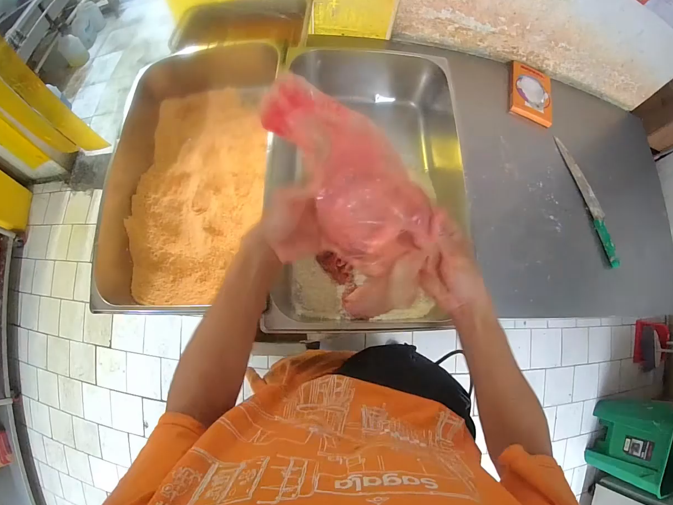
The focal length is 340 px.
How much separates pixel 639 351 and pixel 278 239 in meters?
2.001

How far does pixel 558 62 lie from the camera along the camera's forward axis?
688mm

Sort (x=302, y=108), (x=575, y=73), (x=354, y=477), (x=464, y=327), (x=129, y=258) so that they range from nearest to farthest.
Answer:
(x=354, y=477) < (x=302, y=108) < (x=464, y=327) < (x=129, y=258) < (x=575, y=73)

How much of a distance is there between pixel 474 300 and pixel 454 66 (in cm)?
69.9

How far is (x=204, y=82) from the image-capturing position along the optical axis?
0.653 metres

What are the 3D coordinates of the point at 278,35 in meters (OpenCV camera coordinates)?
(-0.151, -0.521, 0.691)

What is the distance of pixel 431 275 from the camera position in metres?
0.355

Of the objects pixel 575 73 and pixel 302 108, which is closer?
pixel 302 108

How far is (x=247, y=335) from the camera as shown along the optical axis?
36.7 centimetres

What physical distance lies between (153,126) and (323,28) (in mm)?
475

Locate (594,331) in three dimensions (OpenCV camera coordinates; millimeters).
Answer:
(1318, 390, 1348)

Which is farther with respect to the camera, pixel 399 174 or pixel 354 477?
pixel 399 174

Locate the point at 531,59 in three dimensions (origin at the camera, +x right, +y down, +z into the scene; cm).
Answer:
(51.2, -54.1, 70.8)

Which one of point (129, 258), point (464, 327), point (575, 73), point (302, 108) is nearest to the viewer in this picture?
point (302, 108)

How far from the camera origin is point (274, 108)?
1.115 feet

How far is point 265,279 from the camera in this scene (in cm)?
38.4

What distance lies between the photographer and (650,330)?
1244 millimetres

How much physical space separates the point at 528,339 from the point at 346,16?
1464 millimetres

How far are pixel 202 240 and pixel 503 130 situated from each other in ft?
2.283

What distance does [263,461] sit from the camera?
0.800ft

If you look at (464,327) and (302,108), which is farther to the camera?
(464,327)

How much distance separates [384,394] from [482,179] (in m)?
0.510

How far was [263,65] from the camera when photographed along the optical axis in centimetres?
64.9
